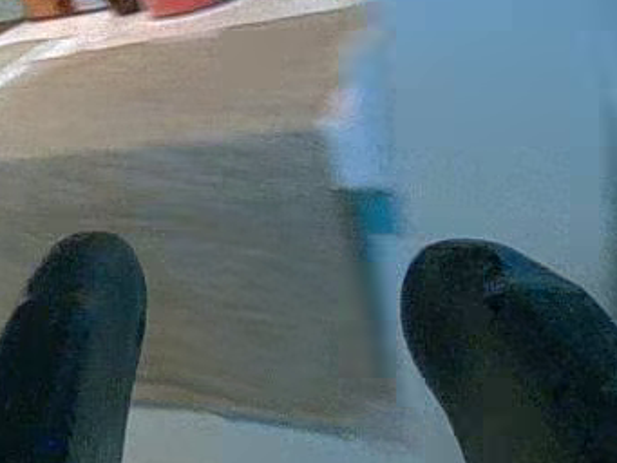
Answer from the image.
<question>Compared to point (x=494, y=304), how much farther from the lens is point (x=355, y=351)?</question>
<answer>308 millimetres</answer>
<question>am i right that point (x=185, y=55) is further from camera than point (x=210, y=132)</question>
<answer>yes</answer>
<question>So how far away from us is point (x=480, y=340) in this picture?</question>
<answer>84 millimetres</answer>
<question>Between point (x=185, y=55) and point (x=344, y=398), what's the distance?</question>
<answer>237 millimetres</answer>
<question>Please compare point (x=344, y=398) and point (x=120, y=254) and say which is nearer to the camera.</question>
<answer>point (x=120, y=254)</answer>
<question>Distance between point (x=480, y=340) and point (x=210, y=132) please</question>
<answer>269 millimetres</answer>
